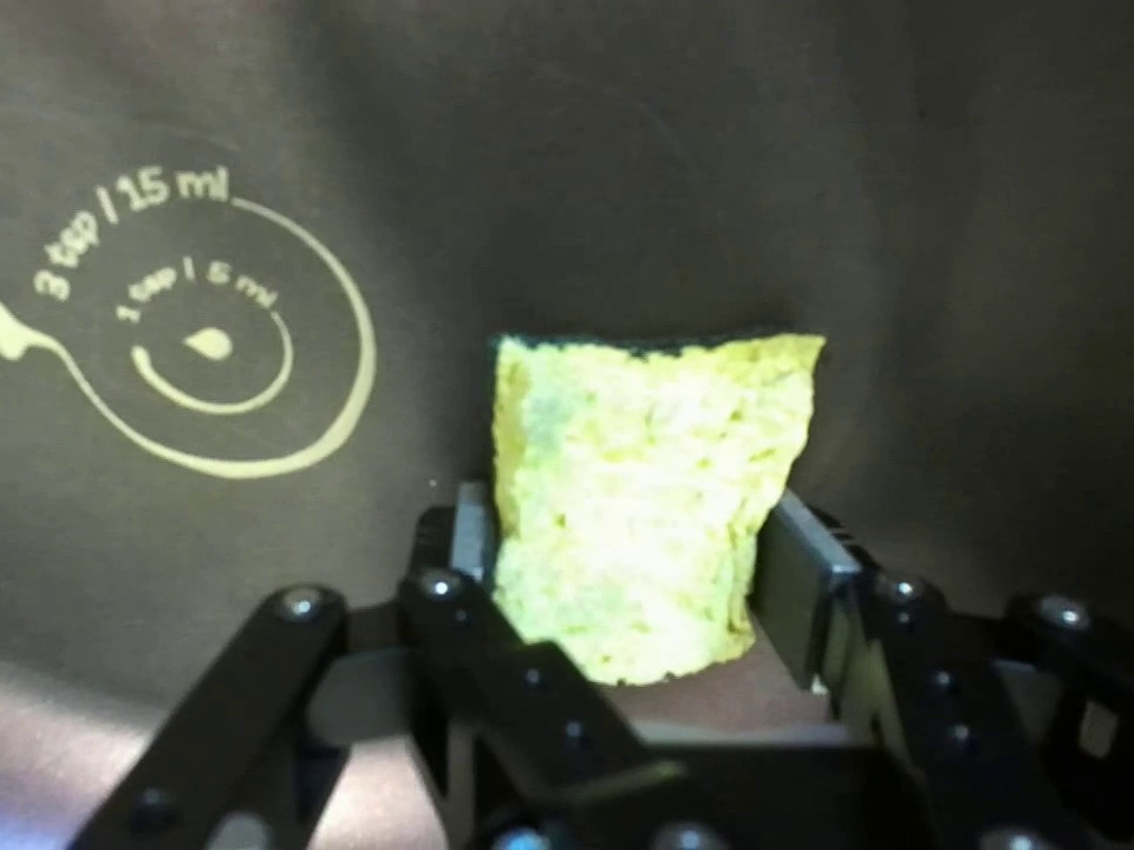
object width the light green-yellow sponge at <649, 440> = 4.7 cm.
